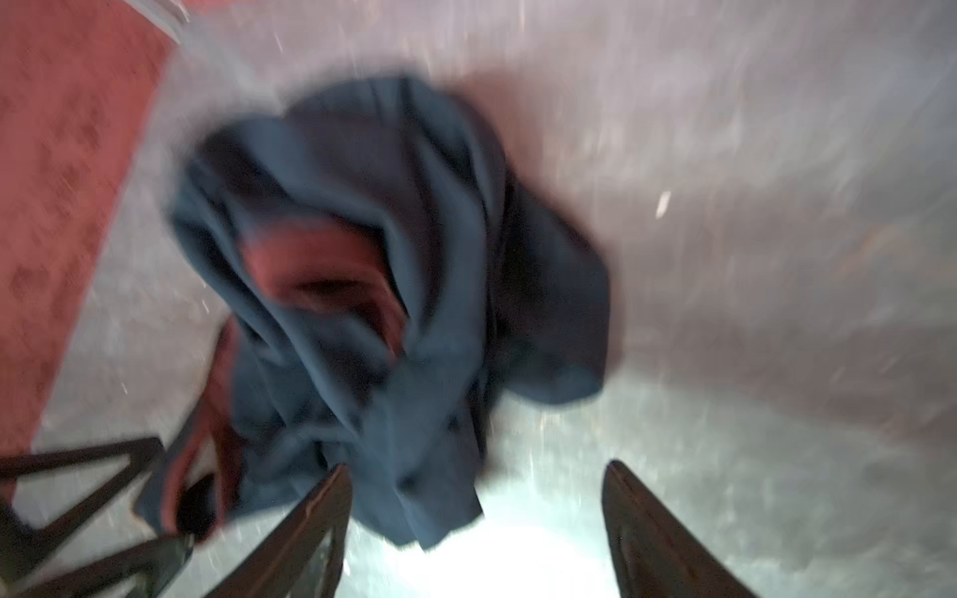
[request] Distance, please: fingertips to the dark cloth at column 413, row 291. Answer in inches.
[reply] approx 3.3 inches
